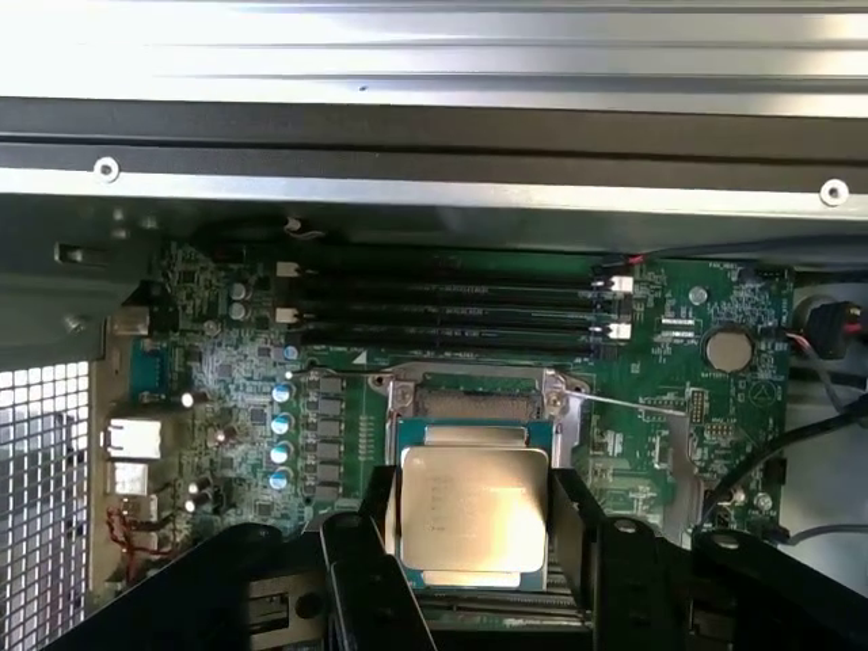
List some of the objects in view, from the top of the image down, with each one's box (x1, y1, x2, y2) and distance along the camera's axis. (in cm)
1. black cable: [628, 233, 868, 264], 17.0 cm
2. green computer motherboard: [130, 241, 793, 534], 25.1 cm
3. black cable: [795, 269, 868, 288], 26.1 cm
4. black RAM slot: [289, 278, 613, 311], 25.6 cm
5. black RAM slot: [296, 301, 612, 332], 25.2 cm
6. black RAM slot: [298, 326, 594, 354], 25.5 cm
7. black cable: [785, 332, 846, 414], 22.3 cm
8. metal CPU socket bracket: [369, 362, 591, 468], 24.7 cm
9. black cable: [789, 368, 868, 392], 26.3 cm
10. black cable: [697, 395, 868, 526], 22.4 cm

